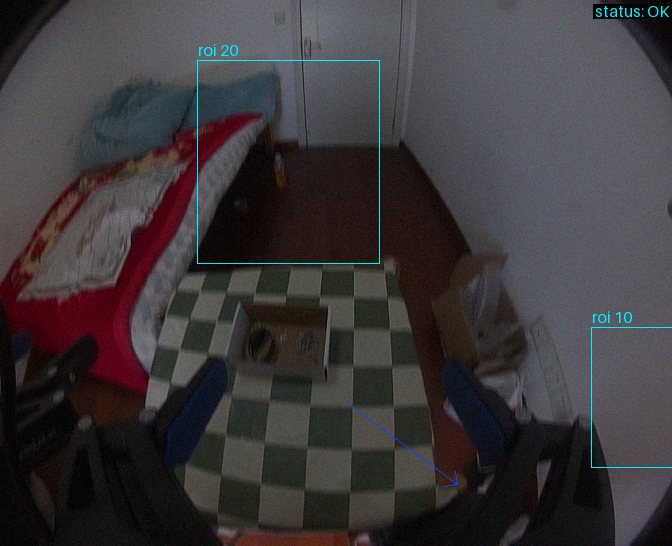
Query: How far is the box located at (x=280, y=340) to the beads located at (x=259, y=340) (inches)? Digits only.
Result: 1.6
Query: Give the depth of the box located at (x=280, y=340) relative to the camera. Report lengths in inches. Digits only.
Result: 19.3
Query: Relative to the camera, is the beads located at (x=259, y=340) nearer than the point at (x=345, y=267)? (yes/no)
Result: yes
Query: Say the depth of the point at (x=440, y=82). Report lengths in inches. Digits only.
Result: 43.5
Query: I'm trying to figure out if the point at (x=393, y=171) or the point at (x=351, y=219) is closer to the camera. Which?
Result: point at (x=351, y=219)
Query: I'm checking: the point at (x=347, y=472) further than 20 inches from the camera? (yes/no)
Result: no
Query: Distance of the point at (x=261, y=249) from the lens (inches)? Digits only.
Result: 49.3
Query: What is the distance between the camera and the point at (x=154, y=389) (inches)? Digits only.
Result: 16.1
